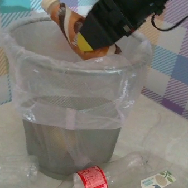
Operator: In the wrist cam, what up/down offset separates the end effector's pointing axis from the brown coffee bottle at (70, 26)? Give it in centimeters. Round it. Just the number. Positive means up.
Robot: 1
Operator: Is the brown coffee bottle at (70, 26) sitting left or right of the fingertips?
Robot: left
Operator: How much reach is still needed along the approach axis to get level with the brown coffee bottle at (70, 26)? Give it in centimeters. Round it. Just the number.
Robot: 31
